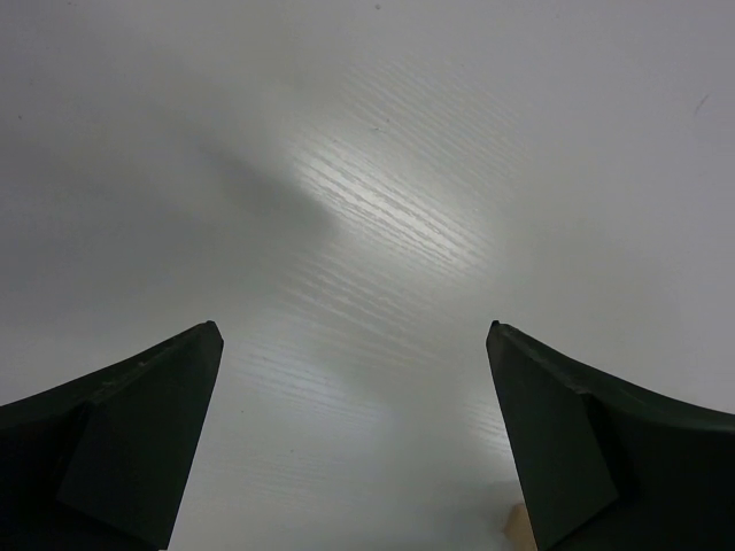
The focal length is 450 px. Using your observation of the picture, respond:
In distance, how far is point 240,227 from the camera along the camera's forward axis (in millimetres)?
203

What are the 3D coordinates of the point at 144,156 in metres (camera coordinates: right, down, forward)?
(-0.092, -0.048, 0.181)

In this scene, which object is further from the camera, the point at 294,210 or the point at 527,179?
the point at 527,179

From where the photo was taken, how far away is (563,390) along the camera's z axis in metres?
0.090

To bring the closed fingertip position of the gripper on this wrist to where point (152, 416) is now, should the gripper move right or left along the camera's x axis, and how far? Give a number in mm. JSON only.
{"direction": "left", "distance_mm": 43}

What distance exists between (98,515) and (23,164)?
0.147m

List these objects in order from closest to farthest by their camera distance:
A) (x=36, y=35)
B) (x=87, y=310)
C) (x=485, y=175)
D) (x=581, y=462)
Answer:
(x=581, y=462) → (x=36, y=35) → (x=87, y=310) → (x=485, y=175)

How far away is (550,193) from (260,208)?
0.531 feet

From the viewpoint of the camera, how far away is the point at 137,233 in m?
0.190

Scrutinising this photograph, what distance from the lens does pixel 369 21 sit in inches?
7.58

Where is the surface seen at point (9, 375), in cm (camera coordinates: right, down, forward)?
(-15.6, 4.3, 19.2)

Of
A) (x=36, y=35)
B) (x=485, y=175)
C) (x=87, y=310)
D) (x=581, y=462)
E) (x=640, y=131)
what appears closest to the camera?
(x=581, y=462)

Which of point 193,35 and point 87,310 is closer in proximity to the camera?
point 193,35

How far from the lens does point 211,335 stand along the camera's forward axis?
14.1cm

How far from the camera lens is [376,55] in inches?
7.81

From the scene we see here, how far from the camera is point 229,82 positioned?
18.2 cm

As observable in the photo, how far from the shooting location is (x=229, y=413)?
234mm

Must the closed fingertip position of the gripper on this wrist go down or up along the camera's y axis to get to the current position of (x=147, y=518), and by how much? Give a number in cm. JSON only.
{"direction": "down", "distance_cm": 3.6}

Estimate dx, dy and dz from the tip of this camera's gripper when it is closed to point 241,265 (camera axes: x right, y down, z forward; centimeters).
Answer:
(-5.4, -2.3, 6.0)

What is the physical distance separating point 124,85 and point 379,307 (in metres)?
0.152

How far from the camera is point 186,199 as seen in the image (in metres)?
0.192

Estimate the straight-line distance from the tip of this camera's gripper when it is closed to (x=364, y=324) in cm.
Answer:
9.4

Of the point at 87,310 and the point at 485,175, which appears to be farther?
the point at 485,175

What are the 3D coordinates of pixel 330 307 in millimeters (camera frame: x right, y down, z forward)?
(-21, 16, 232)

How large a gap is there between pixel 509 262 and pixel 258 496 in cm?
19.9

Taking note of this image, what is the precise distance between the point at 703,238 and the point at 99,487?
1.221 feet

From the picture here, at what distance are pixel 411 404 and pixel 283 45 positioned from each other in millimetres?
204
